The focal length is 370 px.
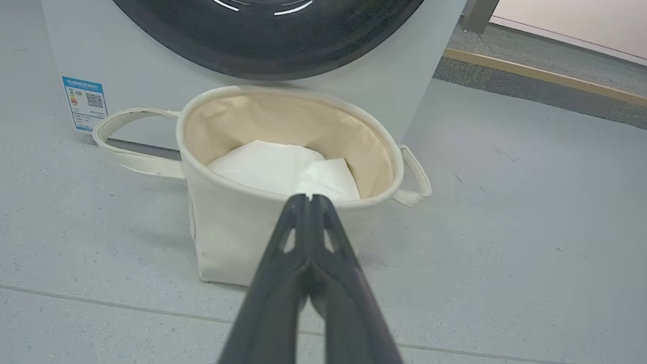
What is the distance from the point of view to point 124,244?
0.596 metres

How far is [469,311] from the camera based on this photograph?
2.090ft

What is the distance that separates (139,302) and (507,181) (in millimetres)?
844

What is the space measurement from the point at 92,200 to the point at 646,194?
4.498 ft

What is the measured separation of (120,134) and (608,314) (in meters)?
0.996

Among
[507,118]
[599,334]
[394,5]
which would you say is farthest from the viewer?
[507,118]

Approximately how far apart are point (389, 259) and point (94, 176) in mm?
566

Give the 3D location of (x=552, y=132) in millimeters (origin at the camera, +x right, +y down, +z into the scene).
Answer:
(733, -158, 1171)

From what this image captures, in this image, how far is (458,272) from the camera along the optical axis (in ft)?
2.268

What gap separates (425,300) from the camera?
634 mm

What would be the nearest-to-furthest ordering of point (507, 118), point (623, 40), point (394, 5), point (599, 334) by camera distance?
point (394, 5)
point (599, 334)
point (507, 118)
point (623, 40)

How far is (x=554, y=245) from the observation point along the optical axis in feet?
2.628

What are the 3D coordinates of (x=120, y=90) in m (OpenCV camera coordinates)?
(-0.357, -0.161, 0.638)

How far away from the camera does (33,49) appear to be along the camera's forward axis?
958 millimetres

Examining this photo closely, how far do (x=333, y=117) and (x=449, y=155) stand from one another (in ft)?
1.481

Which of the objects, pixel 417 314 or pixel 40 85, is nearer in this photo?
pixel 417 314

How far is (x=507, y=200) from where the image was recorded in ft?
2.870

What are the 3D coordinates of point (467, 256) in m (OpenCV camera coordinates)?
(0.280, 0.144, 0.727)

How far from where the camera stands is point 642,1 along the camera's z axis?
150.5cm

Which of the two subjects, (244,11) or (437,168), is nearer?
(244,11)

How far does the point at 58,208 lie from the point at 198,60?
35.7 cm

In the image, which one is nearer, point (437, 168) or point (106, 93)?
point (106, 93)

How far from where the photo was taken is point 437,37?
1.789 feet
